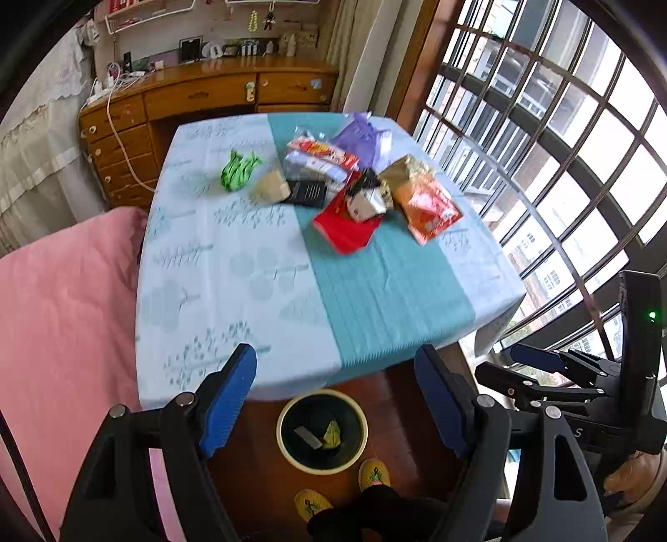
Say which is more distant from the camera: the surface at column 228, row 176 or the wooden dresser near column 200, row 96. The wooden dresser near column 200, row 96.
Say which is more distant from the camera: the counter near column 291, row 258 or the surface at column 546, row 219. The surface at column 546, row 219.
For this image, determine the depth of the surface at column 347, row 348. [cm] 29.4 cm.
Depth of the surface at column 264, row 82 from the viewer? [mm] 783 mm.
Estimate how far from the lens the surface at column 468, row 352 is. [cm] 71.3 cm.
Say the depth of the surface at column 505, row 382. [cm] 14.0 cm.
